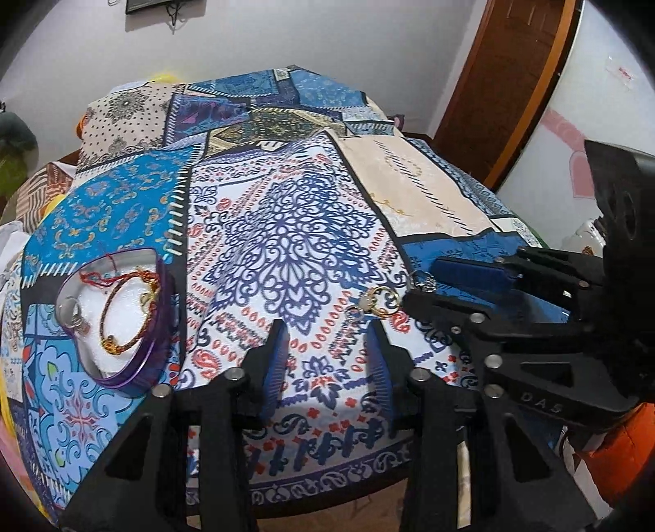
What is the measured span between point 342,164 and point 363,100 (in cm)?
54.2

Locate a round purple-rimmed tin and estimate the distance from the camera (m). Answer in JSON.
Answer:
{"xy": [158, 327], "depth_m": 0.122}

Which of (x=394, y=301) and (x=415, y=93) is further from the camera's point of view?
(x=415, y=93)

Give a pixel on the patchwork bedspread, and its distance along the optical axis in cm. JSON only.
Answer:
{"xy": [295, 229], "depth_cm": 16.3}

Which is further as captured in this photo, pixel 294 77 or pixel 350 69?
pixel 350 69

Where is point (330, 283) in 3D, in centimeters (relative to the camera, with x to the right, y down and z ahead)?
(0.1, 1.1, 14.6)

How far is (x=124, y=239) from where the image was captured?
17.9 cm

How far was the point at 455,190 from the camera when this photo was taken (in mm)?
291

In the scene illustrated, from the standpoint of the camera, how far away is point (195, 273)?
178 mm

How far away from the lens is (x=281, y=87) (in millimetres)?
580

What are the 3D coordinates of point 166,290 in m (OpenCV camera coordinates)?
(-0.107, 0.018, 0.141)

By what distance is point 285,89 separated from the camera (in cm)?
57.3

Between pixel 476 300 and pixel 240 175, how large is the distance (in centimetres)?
24.9

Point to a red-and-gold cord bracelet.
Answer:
[123,315]

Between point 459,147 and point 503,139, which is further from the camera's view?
point 459,147

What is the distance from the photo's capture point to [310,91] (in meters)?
0.566

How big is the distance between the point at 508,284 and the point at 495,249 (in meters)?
0.086

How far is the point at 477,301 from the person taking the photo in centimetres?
15.0

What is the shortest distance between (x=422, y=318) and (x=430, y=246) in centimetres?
6.9

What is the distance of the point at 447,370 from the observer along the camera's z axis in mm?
111
